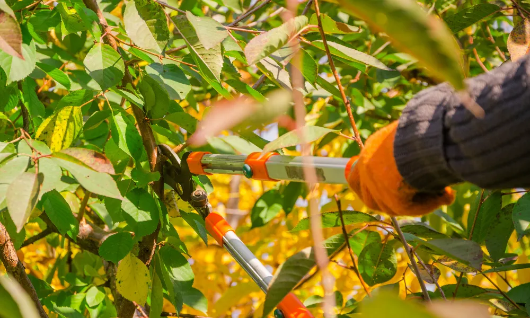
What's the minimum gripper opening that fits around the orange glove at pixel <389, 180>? Roughly 11.3 cm
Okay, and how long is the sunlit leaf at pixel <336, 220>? Roughly 13.2 cm
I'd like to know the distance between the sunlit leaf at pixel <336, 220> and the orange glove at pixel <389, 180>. Roughly 25.6 cm
